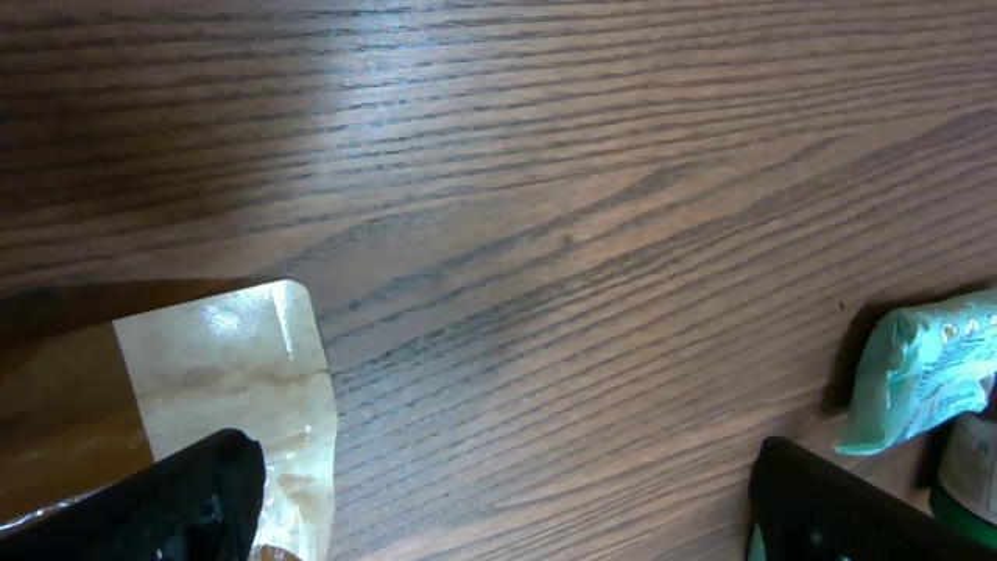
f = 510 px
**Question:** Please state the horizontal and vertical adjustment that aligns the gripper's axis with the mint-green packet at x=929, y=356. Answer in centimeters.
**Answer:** Right: 19.4 centimeters; down: 5.8 centimeters.

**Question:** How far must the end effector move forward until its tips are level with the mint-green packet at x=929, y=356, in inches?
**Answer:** Around 4.7 inches.

